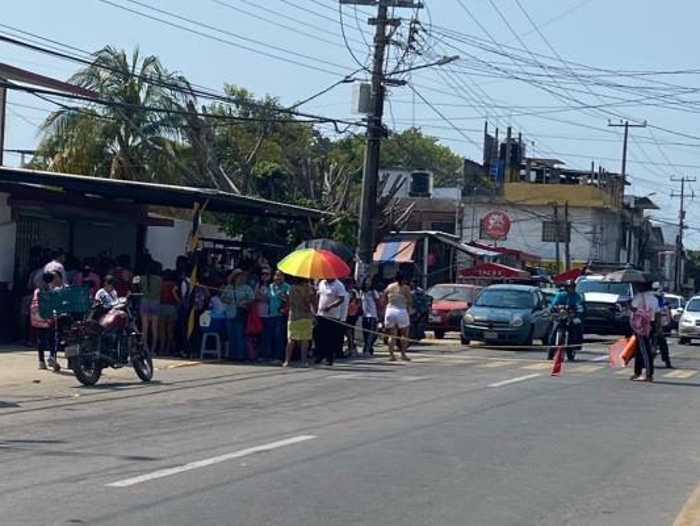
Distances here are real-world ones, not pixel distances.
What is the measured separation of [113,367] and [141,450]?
7.19 meters

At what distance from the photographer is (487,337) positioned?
32953 mm

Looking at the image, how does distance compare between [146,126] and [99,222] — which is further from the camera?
[146,126]

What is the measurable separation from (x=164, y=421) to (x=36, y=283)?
369 inches

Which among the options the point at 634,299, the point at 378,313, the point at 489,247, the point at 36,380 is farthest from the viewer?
the point at 489,247

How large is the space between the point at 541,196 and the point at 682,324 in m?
38.8

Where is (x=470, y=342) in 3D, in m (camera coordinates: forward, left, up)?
(34.01, -2.97, -1.96)

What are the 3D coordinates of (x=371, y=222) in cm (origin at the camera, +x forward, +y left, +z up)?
(3305, -50, 96)

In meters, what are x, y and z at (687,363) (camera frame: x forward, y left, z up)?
(30.10, -7.33, -2.18)

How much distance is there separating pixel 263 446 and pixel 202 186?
29656 millimetres

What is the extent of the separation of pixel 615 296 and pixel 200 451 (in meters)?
32.2

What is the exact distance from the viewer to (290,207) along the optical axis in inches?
1134

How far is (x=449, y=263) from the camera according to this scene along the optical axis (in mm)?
55599

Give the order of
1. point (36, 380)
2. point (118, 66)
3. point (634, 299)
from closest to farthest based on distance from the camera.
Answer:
point (36, 380) < point (634, 299) < point (118, 66)

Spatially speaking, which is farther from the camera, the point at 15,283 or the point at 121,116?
the point at 121,116

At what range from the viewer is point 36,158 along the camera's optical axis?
4330 centimetres

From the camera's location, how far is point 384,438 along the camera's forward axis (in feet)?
44.4

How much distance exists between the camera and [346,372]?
2325 centimetres

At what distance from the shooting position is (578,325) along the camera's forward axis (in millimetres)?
30255

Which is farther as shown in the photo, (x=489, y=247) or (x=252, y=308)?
(x=489, y=247)

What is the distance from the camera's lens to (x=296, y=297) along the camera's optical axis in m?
24.0

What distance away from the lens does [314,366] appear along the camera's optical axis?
2465 cm

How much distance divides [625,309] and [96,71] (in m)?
17.7
